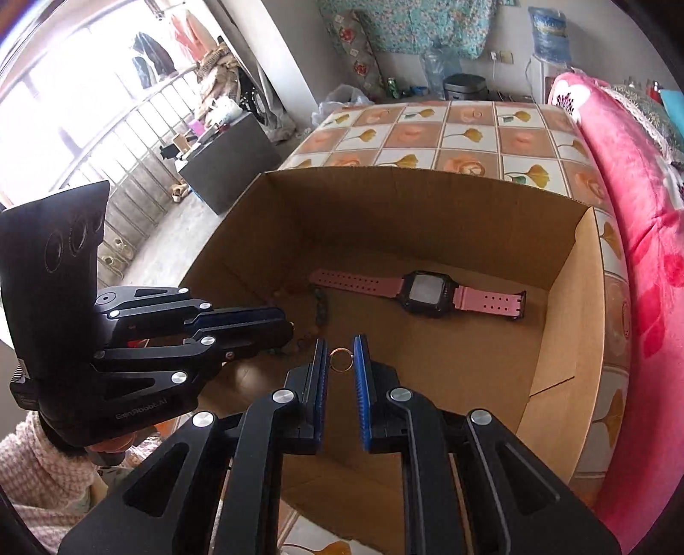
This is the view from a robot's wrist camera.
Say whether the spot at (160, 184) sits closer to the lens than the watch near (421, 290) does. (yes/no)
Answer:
No
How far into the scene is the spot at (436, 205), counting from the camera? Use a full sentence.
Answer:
From the look of it, the spot at (436, 205) is 0.196 m from the camera.
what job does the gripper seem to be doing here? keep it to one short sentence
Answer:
it seems to be picking up or placing a small ring at a cardboard box.
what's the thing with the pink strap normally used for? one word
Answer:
timekeeping
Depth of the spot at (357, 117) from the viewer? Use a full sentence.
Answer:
The range from the camera to the spot at (357, 117) is 0.521 m.
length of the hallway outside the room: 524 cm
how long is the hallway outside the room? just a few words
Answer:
524 cm long
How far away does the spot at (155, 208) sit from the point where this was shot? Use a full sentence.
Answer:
The camera is separated from the spot at (155, 208) by 2.045 m.
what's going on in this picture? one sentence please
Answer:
black gripper jaws hold a small ring over an open cardboard box that has a pink-strapped watch in it, with a tiled surface, a pink blanket and a railing around it.
